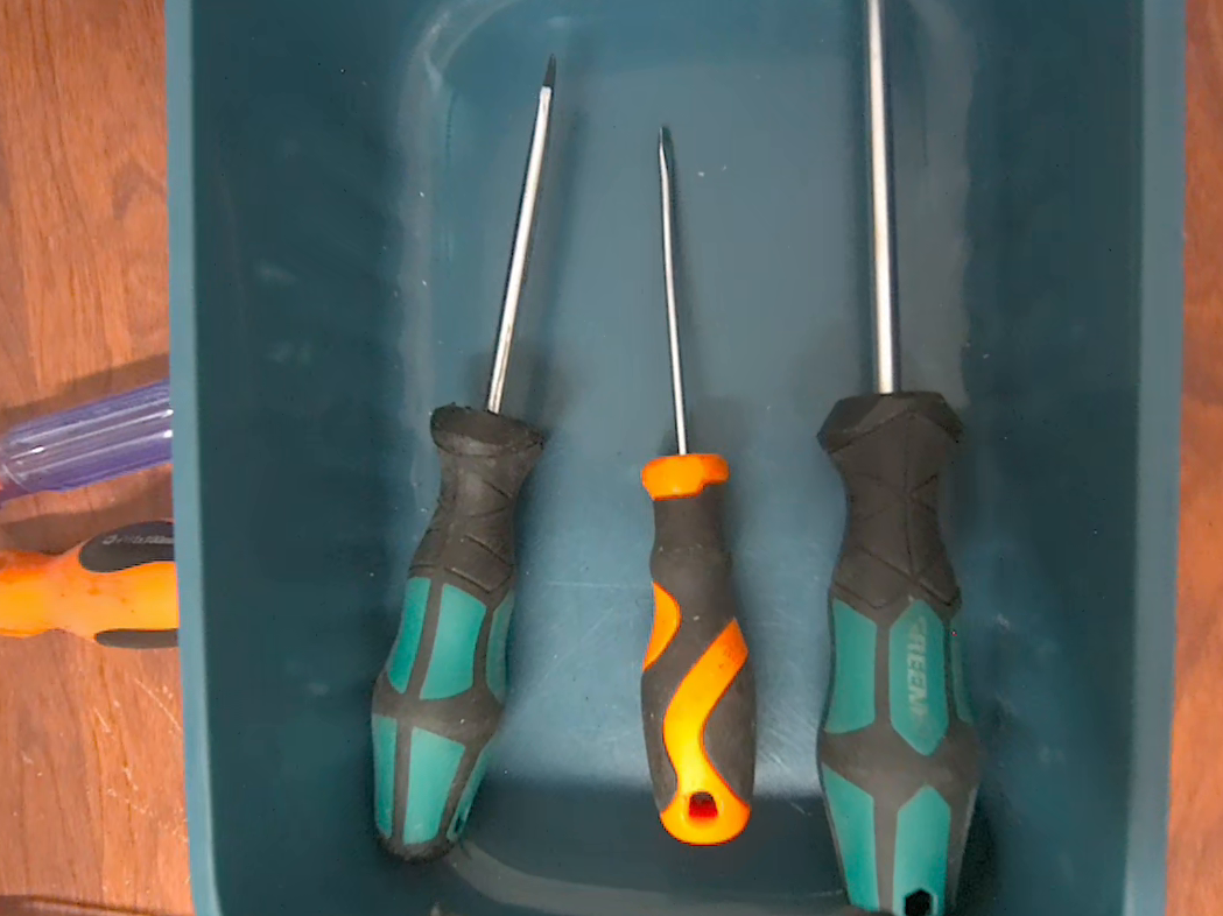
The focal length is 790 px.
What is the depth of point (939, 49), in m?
0.172
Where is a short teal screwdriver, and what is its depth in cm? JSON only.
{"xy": [443, 655], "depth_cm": 17.4}
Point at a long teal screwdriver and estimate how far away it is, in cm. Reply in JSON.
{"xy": [898, 655], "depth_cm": 15.5}
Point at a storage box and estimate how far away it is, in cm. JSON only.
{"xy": [231, 317], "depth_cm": 15.0}
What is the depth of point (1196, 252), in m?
0.168
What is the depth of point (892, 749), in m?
0.154
